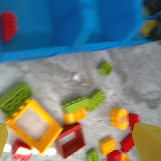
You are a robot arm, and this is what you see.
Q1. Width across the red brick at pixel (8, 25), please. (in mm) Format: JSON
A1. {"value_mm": 28}

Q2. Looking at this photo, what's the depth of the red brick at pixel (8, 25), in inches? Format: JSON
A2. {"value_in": 9}

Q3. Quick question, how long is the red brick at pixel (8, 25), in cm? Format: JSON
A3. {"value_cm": 5}

